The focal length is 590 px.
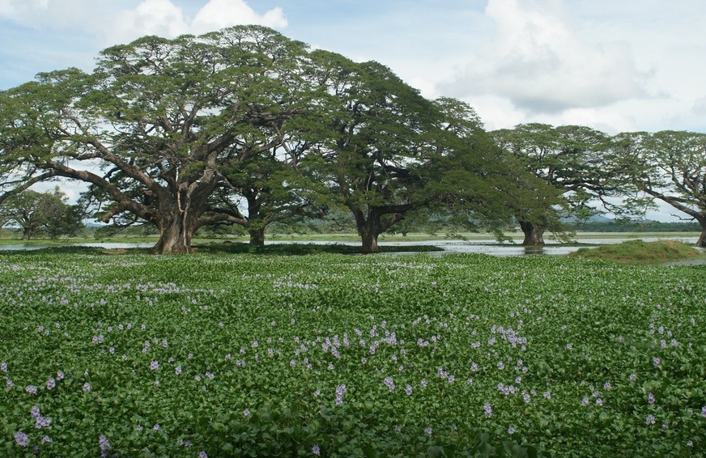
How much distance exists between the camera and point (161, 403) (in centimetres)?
540

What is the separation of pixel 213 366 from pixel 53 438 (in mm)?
1943

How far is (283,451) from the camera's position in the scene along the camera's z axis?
4.36 metres

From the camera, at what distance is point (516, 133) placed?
38440 millimetres

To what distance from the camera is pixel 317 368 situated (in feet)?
21.2

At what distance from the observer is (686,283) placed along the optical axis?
1160 cm

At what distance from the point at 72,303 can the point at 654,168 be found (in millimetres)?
39724

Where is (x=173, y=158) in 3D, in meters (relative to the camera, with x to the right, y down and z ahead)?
(-7.70, -3.07, 25.78)

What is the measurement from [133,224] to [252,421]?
95.9 feet

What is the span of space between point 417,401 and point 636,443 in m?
1.88

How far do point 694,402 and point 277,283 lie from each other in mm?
7948

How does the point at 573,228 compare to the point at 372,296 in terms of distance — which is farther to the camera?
the point at 573,228

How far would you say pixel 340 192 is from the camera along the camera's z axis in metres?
27.1

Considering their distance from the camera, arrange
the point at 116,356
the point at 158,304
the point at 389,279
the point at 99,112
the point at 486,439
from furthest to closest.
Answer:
the point at 99,112
the point at 389,279
the point at 158,304
the point at 116,356
the point at 486,439

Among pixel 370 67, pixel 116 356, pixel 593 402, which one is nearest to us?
pixel 593 402

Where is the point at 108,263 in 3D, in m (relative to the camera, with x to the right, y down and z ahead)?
(-6.90, 0.96, 17.15)

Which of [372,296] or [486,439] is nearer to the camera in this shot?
[486,439]

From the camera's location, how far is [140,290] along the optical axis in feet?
35.1

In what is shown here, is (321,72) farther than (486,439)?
Yes

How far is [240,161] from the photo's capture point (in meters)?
26.8

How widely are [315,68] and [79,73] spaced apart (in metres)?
10.6

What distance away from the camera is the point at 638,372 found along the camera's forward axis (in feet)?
20.0

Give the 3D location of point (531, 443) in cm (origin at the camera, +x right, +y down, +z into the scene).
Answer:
(136, 163, 444)
